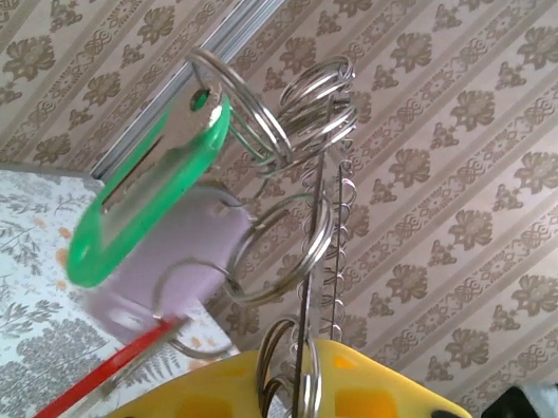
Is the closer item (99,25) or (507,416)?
(507,416)

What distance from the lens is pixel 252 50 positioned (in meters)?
0.77

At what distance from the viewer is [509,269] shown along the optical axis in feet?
2.17

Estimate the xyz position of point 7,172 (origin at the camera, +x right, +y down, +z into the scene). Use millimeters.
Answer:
(-392, -53, 587)

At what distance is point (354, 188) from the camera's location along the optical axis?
0.72m

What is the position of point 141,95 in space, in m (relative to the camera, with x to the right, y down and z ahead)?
(-0.250, -0.205, 0.743)

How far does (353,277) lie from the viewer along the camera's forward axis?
72.1 centimetres

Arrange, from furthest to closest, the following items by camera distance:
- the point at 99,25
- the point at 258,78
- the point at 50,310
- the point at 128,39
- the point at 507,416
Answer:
the point at 258,78, the point at 128,39, the point at 99,25, the point at 50,310, the point at 507,416

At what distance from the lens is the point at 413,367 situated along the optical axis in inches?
27.36

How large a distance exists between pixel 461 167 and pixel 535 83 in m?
0.17

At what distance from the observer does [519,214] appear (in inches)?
25.85

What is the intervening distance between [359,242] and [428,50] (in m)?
0.34

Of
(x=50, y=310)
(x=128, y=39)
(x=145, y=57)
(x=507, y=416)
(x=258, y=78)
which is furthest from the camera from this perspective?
(x=258, y=78)

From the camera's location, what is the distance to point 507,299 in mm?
660

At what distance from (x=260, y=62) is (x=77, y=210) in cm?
41.2

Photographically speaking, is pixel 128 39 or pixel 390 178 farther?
pixel 390 178

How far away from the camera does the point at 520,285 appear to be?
2.152ft

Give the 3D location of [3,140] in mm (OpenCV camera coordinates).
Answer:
(-404, -100, 597)

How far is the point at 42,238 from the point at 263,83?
17.81 inches

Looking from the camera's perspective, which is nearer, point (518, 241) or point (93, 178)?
point (518, 241)

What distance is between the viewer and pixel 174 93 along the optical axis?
2.557ft

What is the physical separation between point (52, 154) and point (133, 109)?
0.533ft

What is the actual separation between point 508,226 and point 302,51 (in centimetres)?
46.0
